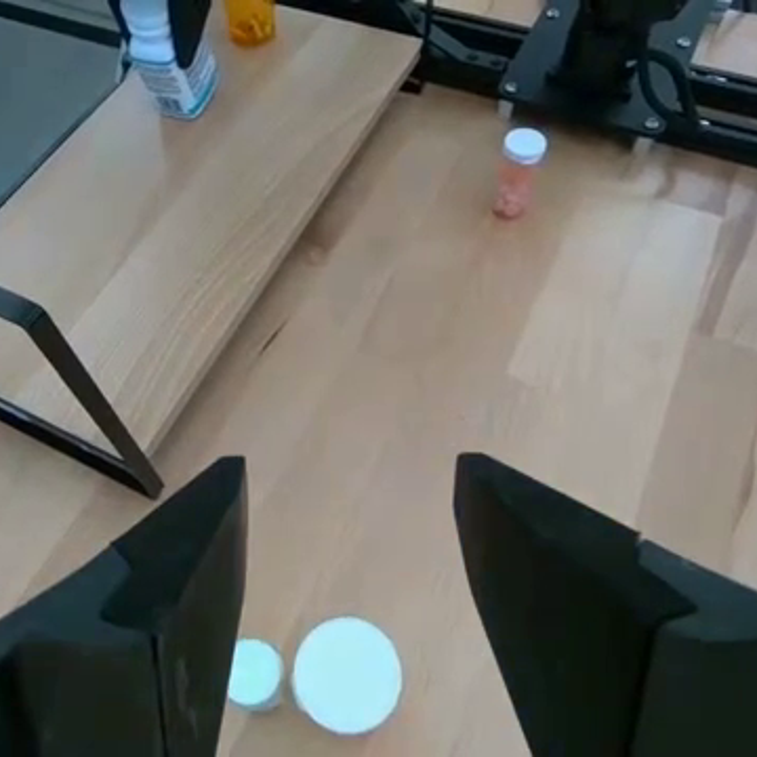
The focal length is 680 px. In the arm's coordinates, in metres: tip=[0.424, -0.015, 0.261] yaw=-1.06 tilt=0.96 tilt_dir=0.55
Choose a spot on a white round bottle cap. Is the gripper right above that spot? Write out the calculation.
White round bottle cap: pixel (345, 665)
Where the gripper would land: (349, 700)
Gap right in the picture: about -0.002 m
Gap up in the picture: about 0.014 m
Picture right, in the arm's axes = (cos(yaw), sin(yaw)) = (cos(-1.06), sin(-1.06)) = (0.489, -0.872)
Picture up, in the arm's axes = (-sin(yaw), cos(yaw)) = (0.872, 0.489)
Move = gap right * picture right + gap up * picture up = -0.002 * (0.489, -0.872) + 0.014 * (0.872, 0.489) = (0.011, 0.009) m
Target = tip + move = (0.424, -0.015) + (0.011, 0.009) = (0.435, -0.006) m
Length of the move = sqrt(0.011^2 + 0.009^2) = 0.014 m
Lined up (within 0.02 m)? 0.014 < 0.02, so yes
